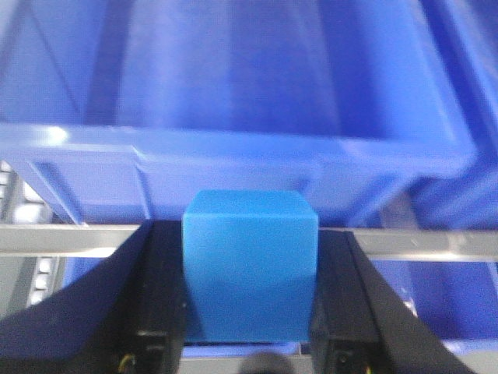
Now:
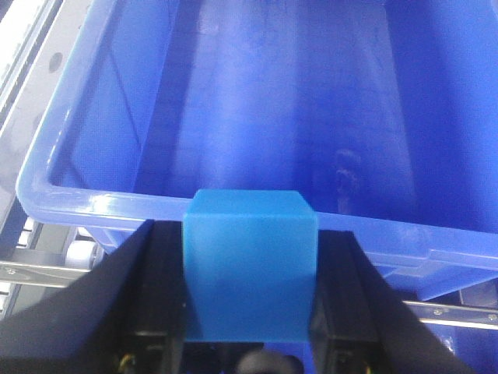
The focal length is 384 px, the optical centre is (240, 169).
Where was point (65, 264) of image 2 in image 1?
[14, 223]
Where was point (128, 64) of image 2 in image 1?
[53, 25]
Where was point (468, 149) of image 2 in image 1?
[377, 81]
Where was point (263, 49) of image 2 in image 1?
[197, 17]
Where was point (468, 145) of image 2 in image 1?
[376, 78]
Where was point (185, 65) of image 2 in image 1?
[121, 35]
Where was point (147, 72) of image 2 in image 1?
[79, 40]
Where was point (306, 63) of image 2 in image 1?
[239, 27]
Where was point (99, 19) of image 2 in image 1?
out of view
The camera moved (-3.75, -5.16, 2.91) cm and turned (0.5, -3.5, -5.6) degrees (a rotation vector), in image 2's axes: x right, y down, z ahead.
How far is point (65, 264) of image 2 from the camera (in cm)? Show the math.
Match in image 1: (14, 223)
Lens distortion: small
With the camera's turn undone = (14, 223) rotated by (-0.5, 3.5, 5.6) degrees = (40, 204)
Disparity in y = 204 - 264 = -60 px
Pixels from centre = 204 - 169 = 35 px
Depth = (focal length × move down - pixels from centre × move ahead) / disparity = (384 × (-5.16) - 35 × 2.91) / (-60) = (-1981.44 - 101.85) / (-60) = -2083.29 / (-60) = 34.7 cm
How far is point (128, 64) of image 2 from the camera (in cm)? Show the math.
Match in image 1: (53, 25)
Lens distortion: small
With the camera's turn undone = (53, 25) rotated by (-0.5, 3.5, 5.6) degrees = (96, 17)
Disparity in y = 17 - 64 = -47 px
Pixels from centre = 17 - 169 = -152 px
Depth = (focal length × move down - pixels from centre × move ahead) / disparity = (384 × (-5.16) - (-152) × 2.91) / (-47) = (-1981.44 - (-442.32)) / (-47) = -1539.12 / (-47) = 32.7 cm
